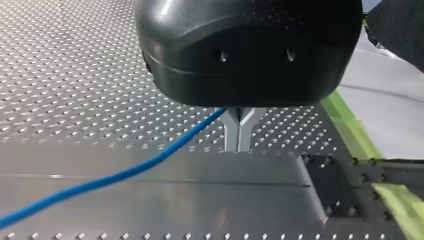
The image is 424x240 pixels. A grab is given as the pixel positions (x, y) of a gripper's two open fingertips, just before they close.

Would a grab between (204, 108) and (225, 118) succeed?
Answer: No

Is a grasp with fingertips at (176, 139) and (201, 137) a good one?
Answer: No

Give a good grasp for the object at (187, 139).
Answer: [[179, 131], [199, 144]]

